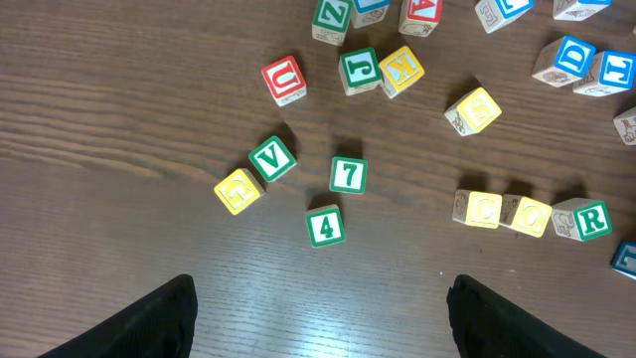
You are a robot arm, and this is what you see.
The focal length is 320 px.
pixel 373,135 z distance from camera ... 31.0 centimetres.
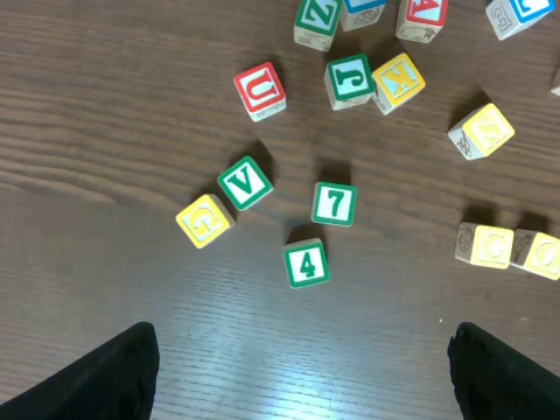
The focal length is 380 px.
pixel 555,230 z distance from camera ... 30.2 centimetres.
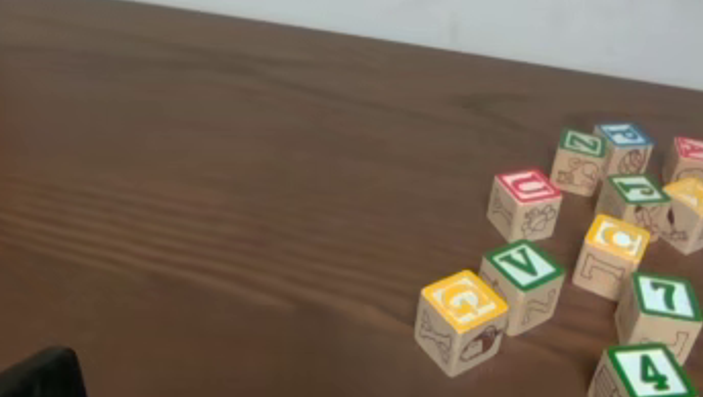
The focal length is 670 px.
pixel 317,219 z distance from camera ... 39.1 centimetres.
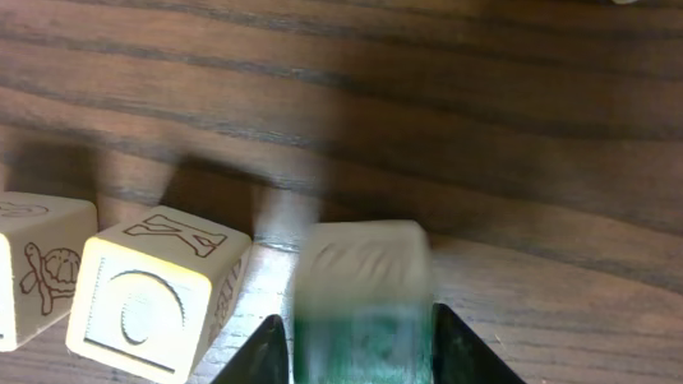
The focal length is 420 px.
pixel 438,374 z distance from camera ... 8.8 centimetres.
